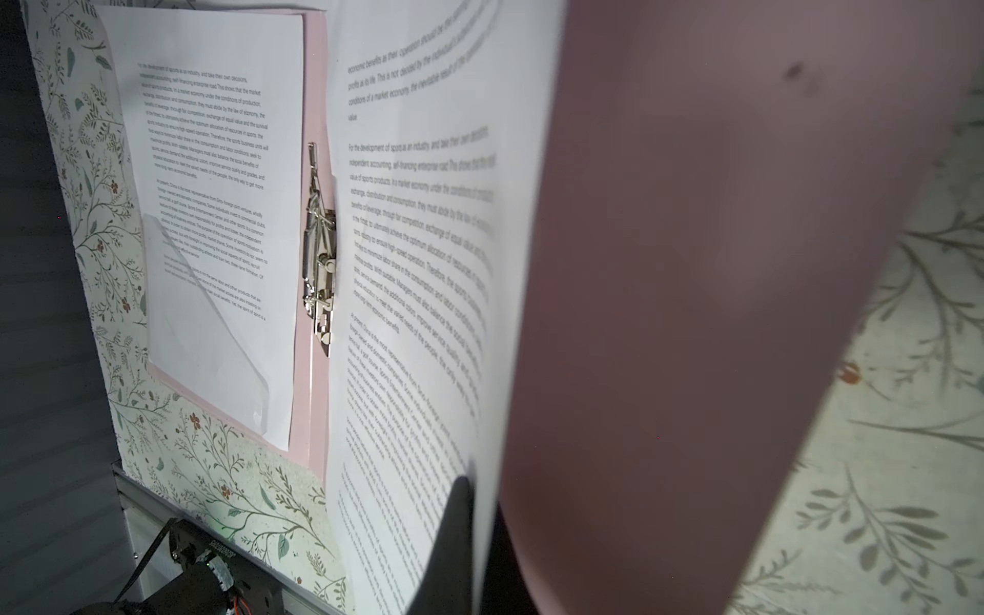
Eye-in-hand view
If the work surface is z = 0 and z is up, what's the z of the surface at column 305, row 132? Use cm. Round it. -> around 0 cm
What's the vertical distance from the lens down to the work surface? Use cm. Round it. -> around 17 cm
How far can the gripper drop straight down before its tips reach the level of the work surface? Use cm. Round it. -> around 9 cm
